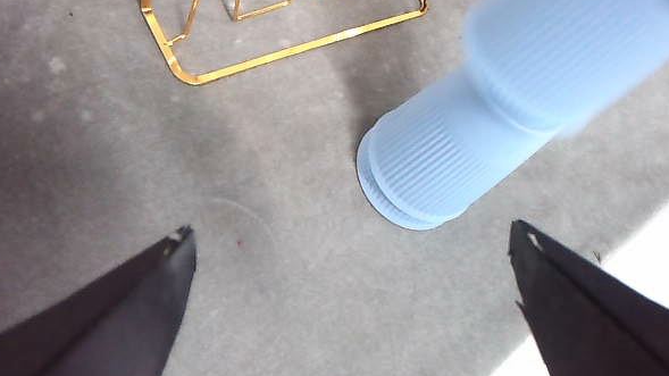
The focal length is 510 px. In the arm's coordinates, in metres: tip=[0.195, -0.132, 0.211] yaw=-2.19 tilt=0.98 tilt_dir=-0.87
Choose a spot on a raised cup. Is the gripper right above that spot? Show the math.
Raised cup: pixel (594, 24)
Where the gripper would land: (230, 356)
Error right in the picture ~ 0.100 m
Error up in the picture ~ 0.098 m
Picture right, in the arm's axes = (cos(yaw), sin(yaw)) = (cos(-2.19), sin(-2.19)) = (-0.580, -0.814)
Picture up, in the arm's axes = (-sin(yaw), cos(yaw)) = (0.814, -0.580)
Move = error right * picture right + error up * picture up = 0.100 * (-0.580, -0.814) + 0.098 * (0.814, -0.580) = (0.022, -0.138) m
New position = tip + move = (0.195, -0.132) + (0.022, -0.138) = (0.217, -0.270) m
Length of the move = sqrt(0.022**2 + (-0.138)**2) = 0.140 m
Lined up (within 0.02 m)? 0.140 >= 0.02, so no
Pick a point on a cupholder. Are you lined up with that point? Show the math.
Cupholder: pixel (276, 52)
Where the gripper would land: (230, 356)
Error right in the picture ~ 0.005 m
Error up in the picture ~ 0.195 m
Picture right, in the arm's axes = (cos(yaw), sin(yaw)) = (cos(-2.19), sin(-2.19)) = (-0.580, -0.814)
Picture up, in the arm's axes = (-sin(yaw), cos(yaw)) = (0.814, -0.580)
Move = error right * picture right + error up * picture up = 0.005 * (-0.580, -0.814) + 0.195 * (0.814, -0.580) = (0.156, -0.117) m
New position = tip + move = (0.195, -0.132) + (0.156, -0.117) = (0.351, -0.249) m
Length of the move = sqrt(0.156**2 + (-0.117)**2) = 0.195 m
Lined up (within 0.02 m)? 0.195 >= 0.02, so no
